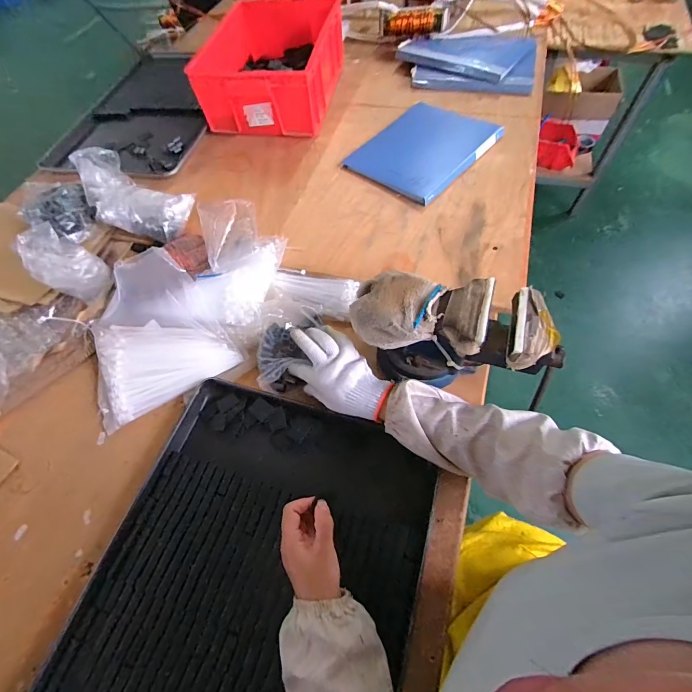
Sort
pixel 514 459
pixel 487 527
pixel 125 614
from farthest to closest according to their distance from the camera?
1. pixel 487 527
2. pixel 125 614
3. pixel 514 459

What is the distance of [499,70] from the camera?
955 mm

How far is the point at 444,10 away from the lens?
1.033 m

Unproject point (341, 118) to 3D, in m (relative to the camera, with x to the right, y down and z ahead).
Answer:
(-0.012, -0.601, 0.933)

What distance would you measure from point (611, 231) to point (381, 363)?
1.711 m

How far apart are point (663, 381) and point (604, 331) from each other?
0.246 m

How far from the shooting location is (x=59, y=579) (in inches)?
18.70

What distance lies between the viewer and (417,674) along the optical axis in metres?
0.383

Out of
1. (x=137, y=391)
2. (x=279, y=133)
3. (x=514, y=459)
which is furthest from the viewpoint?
(x=279, y=133)

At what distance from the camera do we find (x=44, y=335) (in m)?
0.622

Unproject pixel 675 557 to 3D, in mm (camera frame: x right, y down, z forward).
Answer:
(192, 123, 206)

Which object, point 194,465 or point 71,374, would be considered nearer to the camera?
point 194,465

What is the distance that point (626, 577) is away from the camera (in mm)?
228

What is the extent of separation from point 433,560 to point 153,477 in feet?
1.315

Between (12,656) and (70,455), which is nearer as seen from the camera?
(12,656)

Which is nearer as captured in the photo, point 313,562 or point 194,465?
point 313,562

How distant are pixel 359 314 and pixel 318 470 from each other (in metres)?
0.231

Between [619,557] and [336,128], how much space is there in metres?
0.989

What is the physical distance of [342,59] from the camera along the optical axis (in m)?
1.034

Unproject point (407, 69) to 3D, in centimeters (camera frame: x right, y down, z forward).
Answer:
(17.8, -80.0, 102.4)

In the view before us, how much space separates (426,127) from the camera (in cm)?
89.1

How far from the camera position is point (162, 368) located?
600 millimetres

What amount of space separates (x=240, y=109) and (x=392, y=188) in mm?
430
